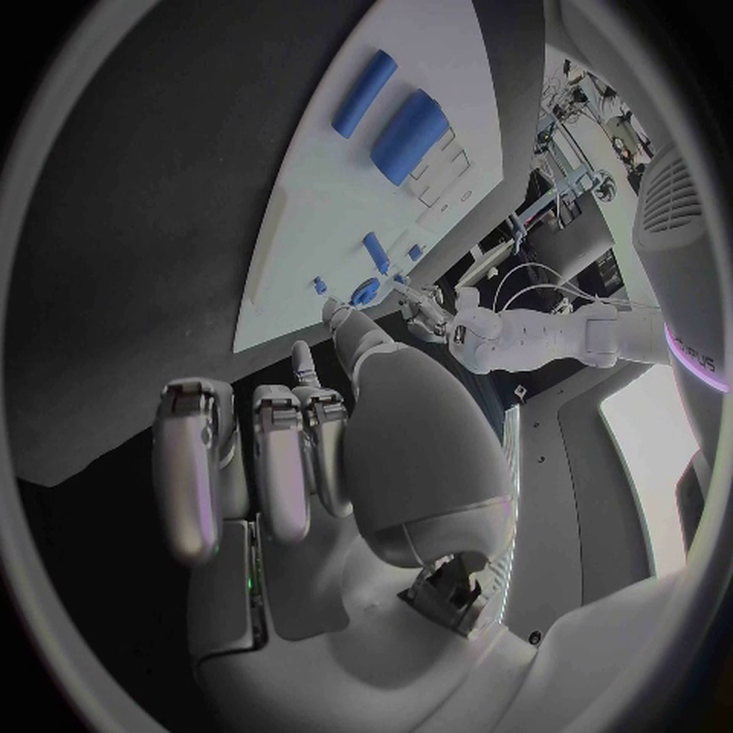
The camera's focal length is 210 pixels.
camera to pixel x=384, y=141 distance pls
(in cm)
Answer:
11.7 cm
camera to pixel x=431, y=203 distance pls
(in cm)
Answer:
21.1 cm
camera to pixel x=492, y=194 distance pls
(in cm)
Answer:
33.0 cm
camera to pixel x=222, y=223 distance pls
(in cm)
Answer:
11.8 cm
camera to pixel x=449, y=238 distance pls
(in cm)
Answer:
43.5 cm
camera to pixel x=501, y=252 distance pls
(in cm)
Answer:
132.2 cm
